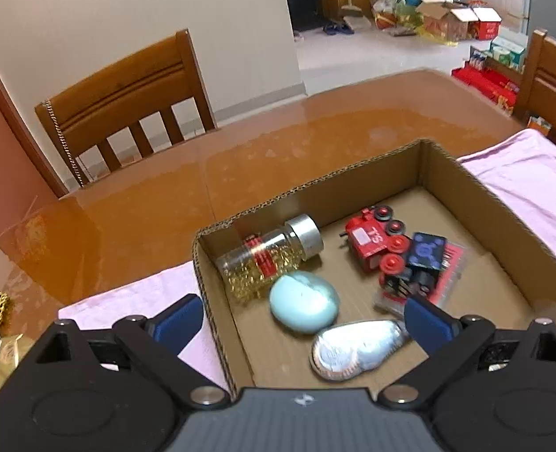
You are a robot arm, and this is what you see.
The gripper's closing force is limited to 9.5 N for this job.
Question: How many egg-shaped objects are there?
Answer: Just one

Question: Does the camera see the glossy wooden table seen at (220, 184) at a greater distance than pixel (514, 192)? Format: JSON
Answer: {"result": true}

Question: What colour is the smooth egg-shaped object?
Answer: Light blue

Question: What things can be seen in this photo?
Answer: An open cardboard box holding an egg-shaped object, a clear container with a pale cap, a white oval object and some red and dark pieces, on a glossy wooden table with a chair behind.

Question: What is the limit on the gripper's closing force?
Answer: 9.5 N

